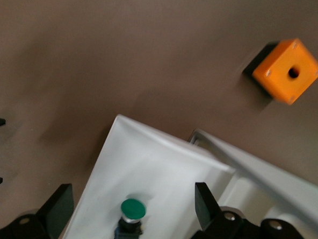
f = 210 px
To be level with the drawer located at <151, 163>, the gripper must still advance 14.8cm.
According to the wrist camera, the button located at <133, 209> sits relative to the claw's center line at 10.2cm down.
For the fingertips to be even with the button located at <133, 209>, the arm must advance 13.0cm.
